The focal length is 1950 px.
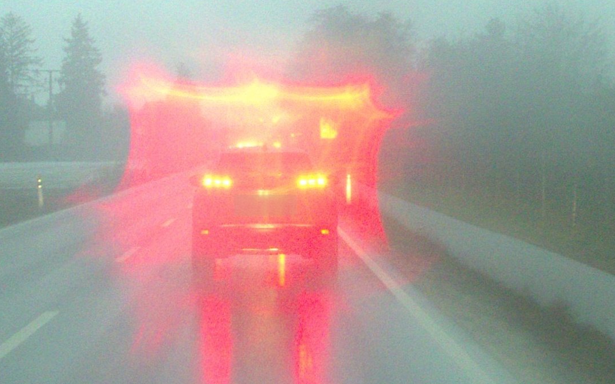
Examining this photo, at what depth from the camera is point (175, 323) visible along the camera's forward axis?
22157 mm

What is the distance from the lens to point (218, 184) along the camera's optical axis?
22.2m

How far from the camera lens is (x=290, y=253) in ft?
73.2

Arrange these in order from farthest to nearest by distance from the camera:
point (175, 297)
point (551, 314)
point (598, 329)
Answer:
point (175, 297), point (551, 314), point (598, 329)

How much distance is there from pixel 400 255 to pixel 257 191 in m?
1.79

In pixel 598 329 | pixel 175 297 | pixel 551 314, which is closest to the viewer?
pixel 598 329

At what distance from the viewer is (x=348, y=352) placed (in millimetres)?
22327

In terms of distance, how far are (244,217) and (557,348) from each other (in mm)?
6564

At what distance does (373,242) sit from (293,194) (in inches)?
42.3

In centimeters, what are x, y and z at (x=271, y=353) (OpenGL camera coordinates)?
(-41, -182, -2213)

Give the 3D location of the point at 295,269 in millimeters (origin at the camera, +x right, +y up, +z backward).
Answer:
(-138, -881, -22425)

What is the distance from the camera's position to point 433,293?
68.8 ft

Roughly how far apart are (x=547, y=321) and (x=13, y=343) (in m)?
5.71

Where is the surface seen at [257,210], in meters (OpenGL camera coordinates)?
(-0.56, -0.21, -22.17)

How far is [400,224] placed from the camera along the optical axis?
878 inches

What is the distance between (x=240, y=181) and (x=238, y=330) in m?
1.69

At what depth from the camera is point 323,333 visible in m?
22.2

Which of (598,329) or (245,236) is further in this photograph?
(245,236)

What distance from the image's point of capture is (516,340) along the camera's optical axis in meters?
16.6

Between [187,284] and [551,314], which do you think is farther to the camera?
[187,284]

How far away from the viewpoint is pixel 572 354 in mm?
16173

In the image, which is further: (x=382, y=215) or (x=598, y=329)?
(x=382, y=215)

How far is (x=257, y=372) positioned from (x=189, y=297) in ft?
3.76
